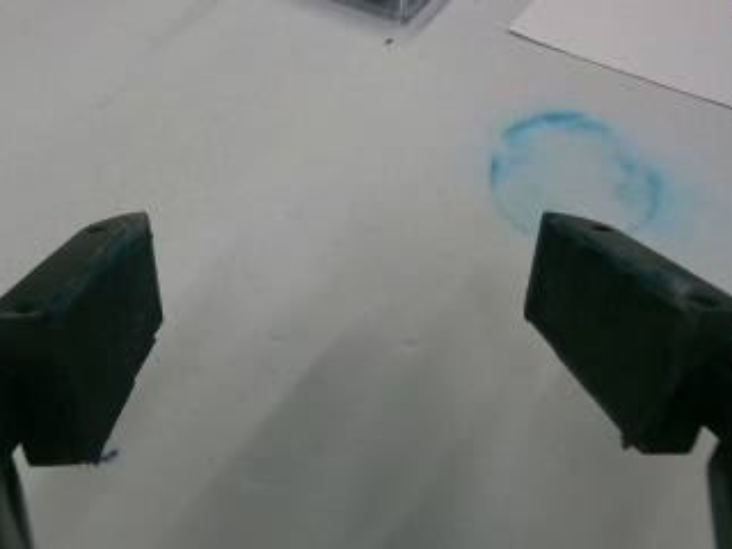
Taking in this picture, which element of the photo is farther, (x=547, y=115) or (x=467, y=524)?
(x=547, y=115)

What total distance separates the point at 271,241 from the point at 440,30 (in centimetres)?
10.4

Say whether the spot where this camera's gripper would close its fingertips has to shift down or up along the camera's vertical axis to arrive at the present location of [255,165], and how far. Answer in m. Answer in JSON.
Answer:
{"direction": "up", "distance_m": 0.032}

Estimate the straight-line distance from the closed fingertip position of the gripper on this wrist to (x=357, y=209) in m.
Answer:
0.046

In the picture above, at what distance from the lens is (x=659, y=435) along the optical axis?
79 mm

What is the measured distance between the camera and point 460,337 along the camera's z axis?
130mm

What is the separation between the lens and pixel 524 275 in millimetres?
137

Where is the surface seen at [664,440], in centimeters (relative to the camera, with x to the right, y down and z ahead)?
(4.5, 2.5, 7.9)

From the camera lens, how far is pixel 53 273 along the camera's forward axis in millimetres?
71

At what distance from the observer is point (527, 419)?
0.393 feet

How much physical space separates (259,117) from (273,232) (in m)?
0.049

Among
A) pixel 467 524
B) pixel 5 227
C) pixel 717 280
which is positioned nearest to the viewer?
pixel 467 524

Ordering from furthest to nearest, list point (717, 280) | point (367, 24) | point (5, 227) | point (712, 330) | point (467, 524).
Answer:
1. point (367, 24)
2. point (5, 227)
3. point (717, 280)
4. point (467, 524)
5. point (712, 330)

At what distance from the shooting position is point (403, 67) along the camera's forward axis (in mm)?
178

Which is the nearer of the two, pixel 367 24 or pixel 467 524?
pixel 467 524

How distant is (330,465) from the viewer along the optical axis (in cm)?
11.8

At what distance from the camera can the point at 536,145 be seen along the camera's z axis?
15.7cm

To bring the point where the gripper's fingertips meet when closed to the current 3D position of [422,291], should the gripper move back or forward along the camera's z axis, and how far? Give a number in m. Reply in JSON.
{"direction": "forward", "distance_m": 0.029}

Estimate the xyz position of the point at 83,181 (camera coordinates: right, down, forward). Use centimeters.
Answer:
(-10.0, -3.3, 16.6)

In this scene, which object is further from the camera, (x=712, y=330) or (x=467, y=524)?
(x=467, y=524)

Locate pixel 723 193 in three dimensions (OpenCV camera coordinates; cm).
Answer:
(9.6, -2.2, 14.4)

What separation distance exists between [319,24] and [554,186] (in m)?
0.112

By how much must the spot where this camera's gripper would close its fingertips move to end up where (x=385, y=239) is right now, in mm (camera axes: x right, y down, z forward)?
(11, -6, 38)

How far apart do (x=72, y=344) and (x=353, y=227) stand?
0.305 ft

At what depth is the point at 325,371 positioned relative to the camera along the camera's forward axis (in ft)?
0.421

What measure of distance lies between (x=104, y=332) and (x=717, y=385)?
9.1cm

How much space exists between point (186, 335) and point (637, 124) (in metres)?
0.147
